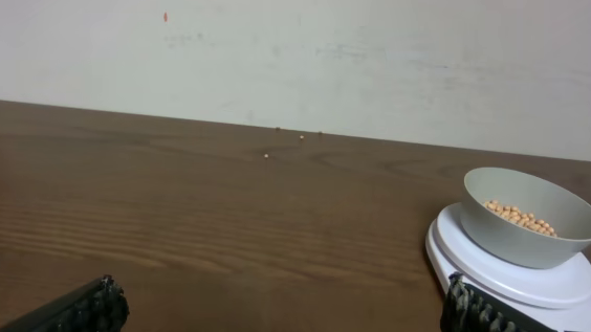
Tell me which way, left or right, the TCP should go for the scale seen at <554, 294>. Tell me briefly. Going by the photo, right.
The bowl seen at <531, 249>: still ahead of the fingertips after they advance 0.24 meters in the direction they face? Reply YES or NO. NO.
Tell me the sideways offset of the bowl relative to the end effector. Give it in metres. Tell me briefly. Just about 0.210 meters right.
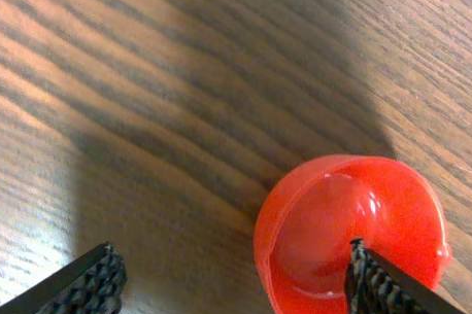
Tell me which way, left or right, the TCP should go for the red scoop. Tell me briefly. Going by the photo, right.
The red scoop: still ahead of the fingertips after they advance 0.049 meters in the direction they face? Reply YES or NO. NO.
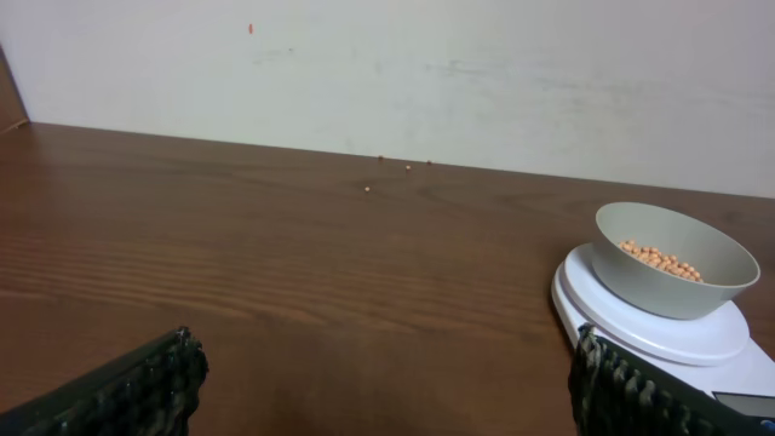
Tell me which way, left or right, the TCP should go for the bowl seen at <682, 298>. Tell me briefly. Going by the photo, right.
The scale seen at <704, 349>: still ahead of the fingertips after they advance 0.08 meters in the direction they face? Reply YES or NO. YES.
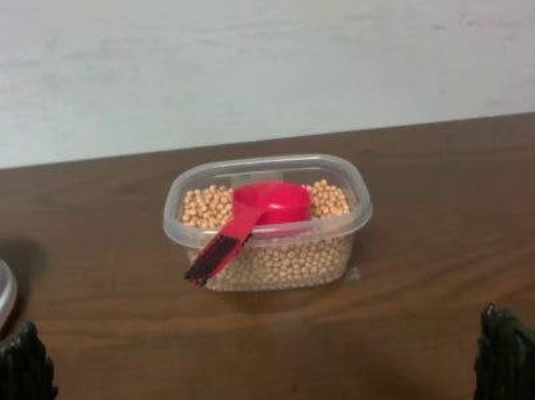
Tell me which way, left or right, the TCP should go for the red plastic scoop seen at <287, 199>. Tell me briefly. Going by the photo, right.
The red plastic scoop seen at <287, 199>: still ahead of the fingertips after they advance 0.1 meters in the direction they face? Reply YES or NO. YES.
